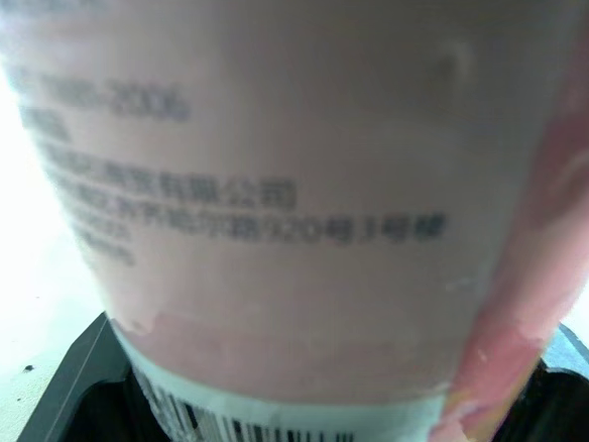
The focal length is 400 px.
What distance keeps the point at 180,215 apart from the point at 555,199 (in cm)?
4.9

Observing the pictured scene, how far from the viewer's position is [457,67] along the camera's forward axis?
4.1 centimetres

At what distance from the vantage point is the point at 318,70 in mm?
39

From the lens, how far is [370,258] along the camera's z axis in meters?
0.048

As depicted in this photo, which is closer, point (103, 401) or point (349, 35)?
point (349, 35)

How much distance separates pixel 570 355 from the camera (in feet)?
0.202

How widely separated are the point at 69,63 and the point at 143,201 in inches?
0.71

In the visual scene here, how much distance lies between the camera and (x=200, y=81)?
4.1cm

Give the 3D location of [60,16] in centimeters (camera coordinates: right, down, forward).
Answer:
(-2.6, -2.3, 4.2)

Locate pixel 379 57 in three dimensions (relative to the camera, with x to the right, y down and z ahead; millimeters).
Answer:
(8, -16, 39)

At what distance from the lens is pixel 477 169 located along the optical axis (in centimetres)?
4.6

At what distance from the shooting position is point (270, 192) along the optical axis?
45 mm

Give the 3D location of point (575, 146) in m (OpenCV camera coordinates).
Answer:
(0.035, -0.009, 0.049)

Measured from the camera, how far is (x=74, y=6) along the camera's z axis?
0.135 feet

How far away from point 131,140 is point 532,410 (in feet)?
0.238

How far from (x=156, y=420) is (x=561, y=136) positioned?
72mm

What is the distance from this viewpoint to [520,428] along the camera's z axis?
6.5cm
